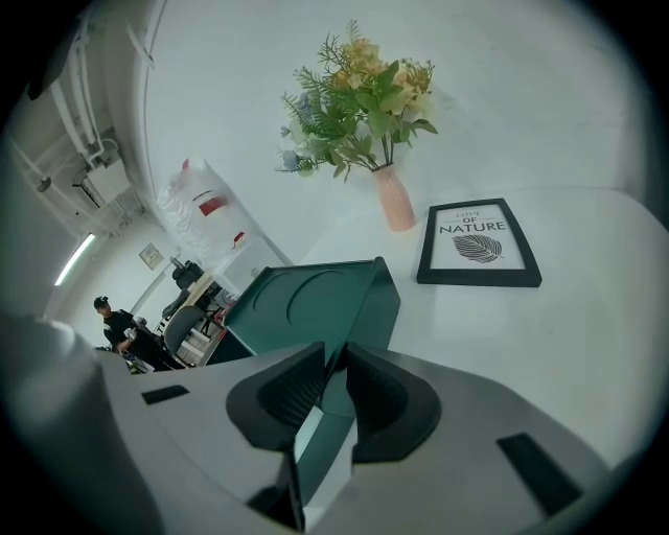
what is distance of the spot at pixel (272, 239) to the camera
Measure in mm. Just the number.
776

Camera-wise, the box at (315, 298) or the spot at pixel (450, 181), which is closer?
box at (315, 298)

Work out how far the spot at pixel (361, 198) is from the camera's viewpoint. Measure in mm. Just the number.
410

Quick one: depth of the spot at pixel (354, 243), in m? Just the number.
0.360

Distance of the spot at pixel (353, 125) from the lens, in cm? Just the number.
18.9

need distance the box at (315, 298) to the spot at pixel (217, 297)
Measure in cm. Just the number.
308.1

